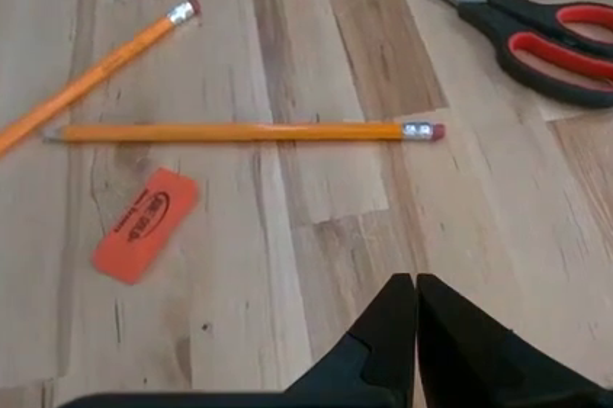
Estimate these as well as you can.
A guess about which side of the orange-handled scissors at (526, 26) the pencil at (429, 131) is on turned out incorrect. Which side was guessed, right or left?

right

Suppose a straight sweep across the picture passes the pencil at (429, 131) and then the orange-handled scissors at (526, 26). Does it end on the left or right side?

right

